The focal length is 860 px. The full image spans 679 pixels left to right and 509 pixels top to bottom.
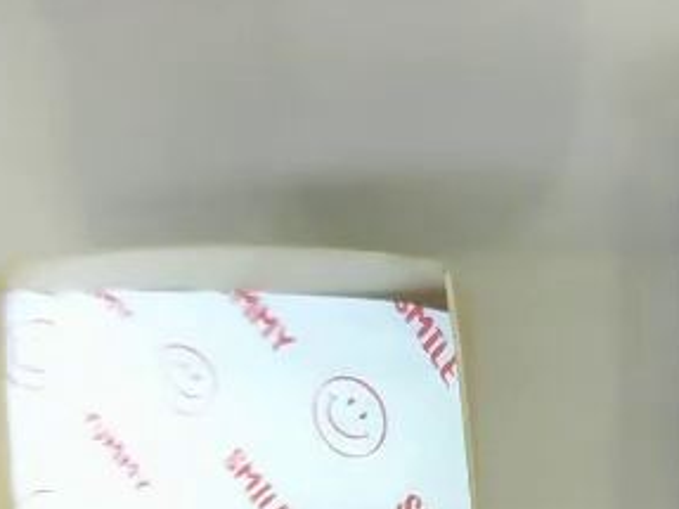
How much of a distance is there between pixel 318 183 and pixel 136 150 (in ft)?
0.29

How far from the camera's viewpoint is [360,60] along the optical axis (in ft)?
1.21

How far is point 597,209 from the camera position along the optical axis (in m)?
0.35

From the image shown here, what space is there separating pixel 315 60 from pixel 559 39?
0.344 ft

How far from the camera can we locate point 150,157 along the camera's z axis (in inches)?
15.34

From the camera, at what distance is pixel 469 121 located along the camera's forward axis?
360 millimetres

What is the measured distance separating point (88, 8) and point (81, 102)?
46 mm

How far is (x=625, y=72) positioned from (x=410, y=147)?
0.319 ft

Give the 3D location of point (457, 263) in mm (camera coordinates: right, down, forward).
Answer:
(50, 4, 363)

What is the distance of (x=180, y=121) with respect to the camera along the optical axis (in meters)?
0.39

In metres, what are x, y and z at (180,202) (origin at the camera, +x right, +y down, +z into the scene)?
(-0.072, -0.025, 0.387)

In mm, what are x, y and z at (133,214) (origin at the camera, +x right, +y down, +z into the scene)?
(-96, -20, 392)

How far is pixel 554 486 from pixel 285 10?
242 mm

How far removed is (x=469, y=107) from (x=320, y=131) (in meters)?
0.07

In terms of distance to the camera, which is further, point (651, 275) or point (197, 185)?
point (197, 185)

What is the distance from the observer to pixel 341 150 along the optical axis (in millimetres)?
372

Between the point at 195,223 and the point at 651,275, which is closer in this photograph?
the point at 651,275

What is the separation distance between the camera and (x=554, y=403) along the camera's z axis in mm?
357

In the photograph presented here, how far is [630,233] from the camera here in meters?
0.35

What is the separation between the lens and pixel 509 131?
1.171 feet
